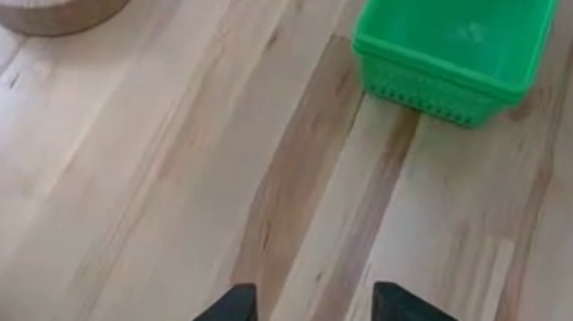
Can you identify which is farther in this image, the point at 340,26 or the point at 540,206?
the point at 340,26

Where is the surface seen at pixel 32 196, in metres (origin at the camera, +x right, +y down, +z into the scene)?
(-0.183, 0.026, 0.387)

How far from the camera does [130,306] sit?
351 mm

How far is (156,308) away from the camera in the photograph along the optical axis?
35.1 centimetres

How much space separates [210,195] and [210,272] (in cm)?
5.7

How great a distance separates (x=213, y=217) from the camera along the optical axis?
38.1 centimetres

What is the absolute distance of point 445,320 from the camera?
3.40 inches

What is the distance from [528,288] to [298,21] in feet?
0.879

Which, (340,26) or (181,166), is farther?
(340,26)

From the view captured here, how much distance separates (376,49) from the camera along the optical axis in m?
0.364

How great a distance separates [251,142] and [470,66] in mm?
181

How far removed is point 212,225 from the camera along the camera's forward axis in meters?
0.378

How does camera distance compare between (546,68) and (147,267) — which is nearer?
(147,267)

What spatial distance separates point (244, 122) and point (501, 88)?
179mm

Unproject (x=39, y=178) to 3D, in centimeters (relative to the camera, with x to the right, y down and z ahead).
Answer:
(-18.0, 1.3, 39.4)

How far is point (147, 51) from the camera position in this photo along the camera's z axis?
17.50 inches

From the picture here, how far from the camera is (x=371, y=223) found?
37.9 centimetres

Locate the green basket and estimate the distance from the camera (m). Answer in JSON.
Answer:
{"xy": [467, 10], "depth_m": 0.457}
